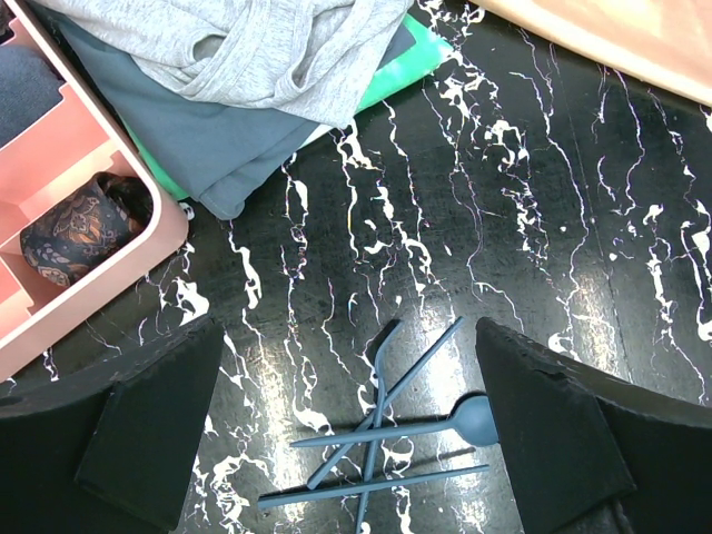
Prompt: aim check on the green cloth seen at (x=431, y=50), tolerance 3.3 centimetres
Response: no

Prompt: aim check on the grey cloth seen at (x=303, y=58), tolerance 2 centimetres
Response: no

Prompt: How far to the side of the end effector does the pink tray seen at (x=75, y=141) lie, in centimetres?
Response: left: 22.4 centimetres

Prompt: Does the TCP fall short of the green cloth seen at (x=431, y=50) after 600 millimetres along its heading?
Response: no

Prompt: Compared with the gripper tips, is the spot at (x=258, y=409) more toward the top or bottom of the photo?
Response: bottom

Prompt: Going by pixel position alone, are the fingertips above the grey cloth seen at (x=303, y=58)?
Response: no

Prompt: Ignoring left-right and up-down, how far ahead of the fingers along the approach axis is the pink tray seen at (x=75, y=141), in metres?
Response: roughly 0.215 metres

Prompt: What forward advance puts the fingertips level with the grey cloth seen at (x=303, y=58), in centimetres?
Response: roughly 25.1 centimetres

